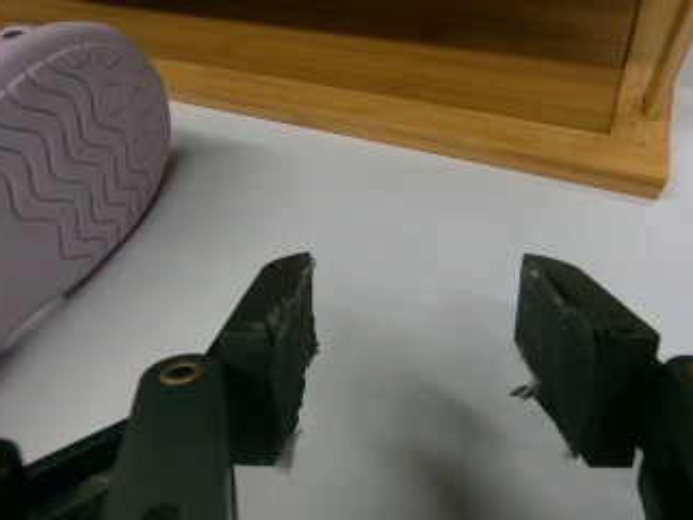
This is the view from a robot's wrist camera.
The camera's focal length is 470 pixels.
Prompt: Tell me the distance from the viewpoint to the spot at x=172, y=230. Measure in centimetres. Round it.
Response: The spot at x=172, y=230 sits about 18 centimeters away.

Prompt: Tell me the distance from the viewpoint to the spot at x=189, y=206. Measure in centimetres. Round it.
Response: The spot at x=189, y=206 sits about 19 centimeters away.

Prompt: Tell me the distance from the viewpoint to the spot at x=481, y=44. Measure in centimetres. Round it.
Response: The spot at x=481, y=44 sits about 24 centimeters away.

